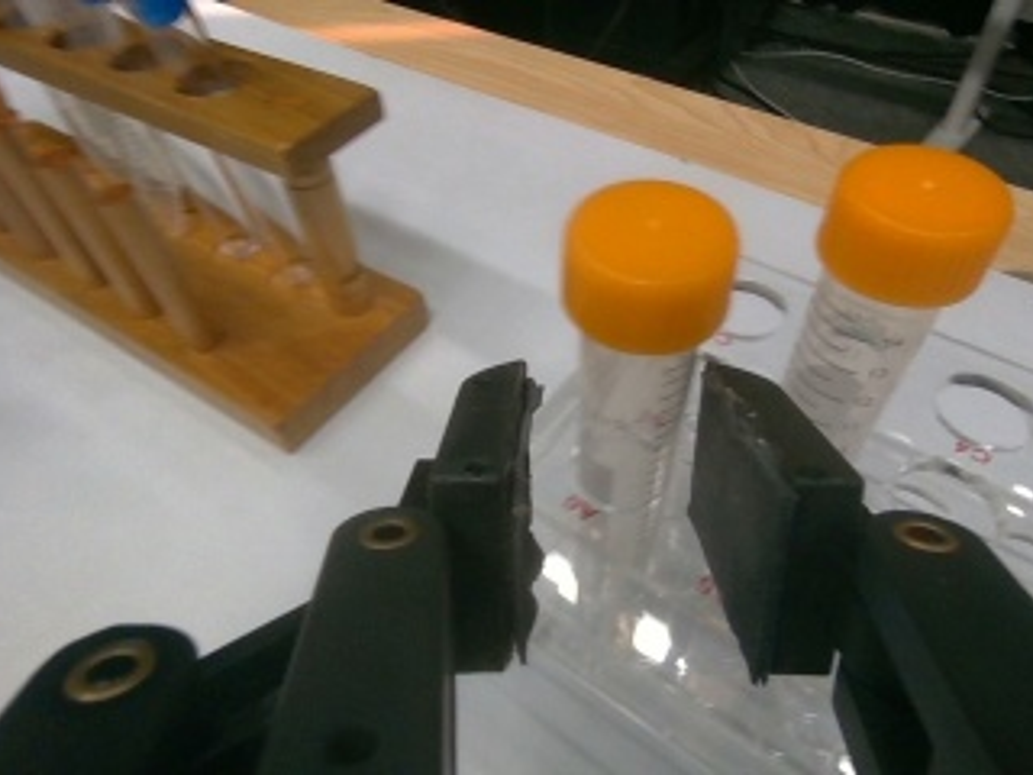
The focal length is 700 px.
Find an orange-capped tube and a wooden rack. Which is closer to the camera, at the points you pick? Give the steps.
Orange-capped tube: pixel (653, 243), depth ≈ 8.0 cm
Wooden rack: pixel (272, 330), depth ≈ 22.7 cm
Comparison: 8.0 < 22.7
Closer to the camera: orange-capped tube
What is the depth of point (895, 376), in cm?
10.1
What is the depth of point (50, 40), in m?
0.215
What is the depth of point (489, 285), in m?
0.261
